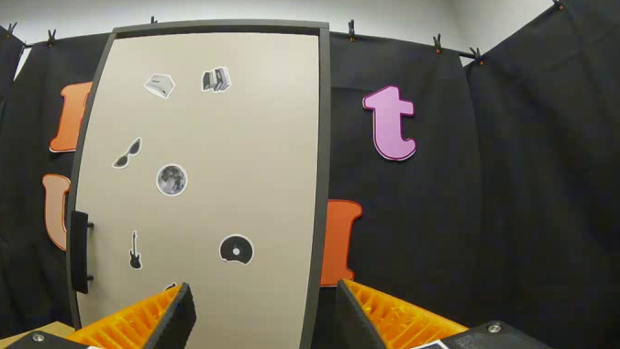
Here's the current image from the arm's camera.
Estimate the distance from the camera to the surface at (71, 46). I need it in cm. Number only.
81.6
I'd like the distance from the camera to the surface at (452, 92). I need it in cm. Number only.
101.0
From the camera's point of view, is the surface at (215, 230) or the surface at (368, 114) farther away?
surface at (368, 114)
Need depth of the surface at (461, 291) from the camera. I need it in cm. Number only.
84.4
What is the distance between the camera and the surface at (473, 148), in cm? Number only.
91.9
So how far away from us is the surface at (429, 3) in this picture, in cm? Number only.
171.3
